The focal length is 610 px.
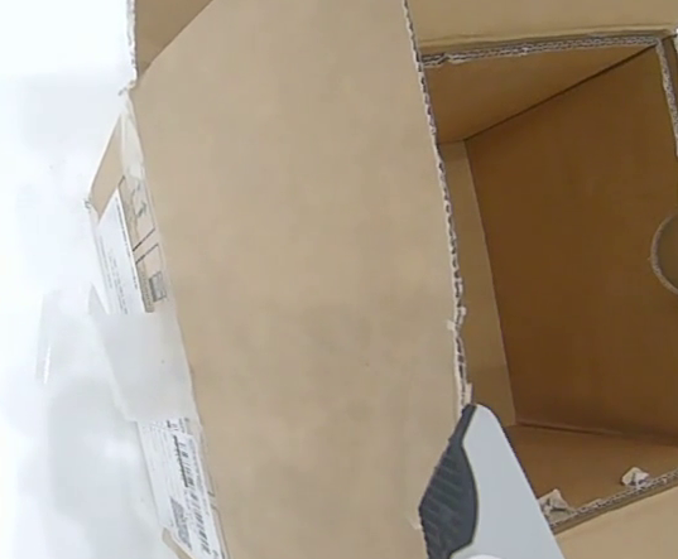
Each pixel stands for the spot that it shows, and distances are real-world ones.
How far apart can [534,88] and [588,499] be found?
0.245 m

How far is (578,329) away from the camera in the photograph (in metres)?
0.477

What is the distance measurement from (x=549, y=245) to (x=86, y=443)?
351 millimetres

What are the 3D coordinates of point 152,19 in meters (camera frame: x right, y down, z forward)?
(-0.069, -0.099, 0.235)

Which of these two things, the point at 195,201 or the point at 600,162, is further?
the point at 600,162

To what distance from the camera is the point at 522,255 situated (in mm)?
511

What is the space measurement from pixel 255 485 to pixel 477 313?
33.2 centimetres

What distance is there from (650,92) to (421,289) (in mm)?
312

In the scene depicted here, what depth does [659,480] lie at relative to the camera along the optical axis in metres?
0.373

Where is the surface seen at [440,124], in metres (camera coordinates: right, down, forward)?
(0.065, -0.103, 0.468)

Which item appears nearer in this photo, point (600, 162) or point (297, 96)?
point (297, 96)

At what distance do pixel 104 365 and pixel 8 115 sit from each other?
0.172m

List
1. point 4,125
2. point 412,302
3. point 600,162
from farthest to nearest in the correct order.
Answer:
point 600,162
point 4,125
point 412,302

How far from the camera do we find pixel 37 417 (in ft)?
1.133

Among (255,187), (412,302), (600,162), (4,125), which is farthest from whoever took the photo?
(600,162)

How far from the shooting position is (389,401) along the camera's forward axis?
0.169 metres

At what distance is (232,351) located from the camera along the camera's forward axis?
0.731 ft

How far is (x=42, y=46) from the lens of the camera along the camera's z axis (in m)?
0.382

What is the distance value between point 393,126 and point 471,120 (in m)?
0.331

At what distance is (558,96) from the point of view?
0.462m

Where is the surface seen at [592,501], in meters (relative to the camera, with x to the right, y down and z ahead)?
(0.133, 0.118, 0.350)

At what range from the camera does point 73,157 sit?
1.253 feet

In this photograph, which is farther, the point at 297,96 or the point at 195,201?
the point at 195,201
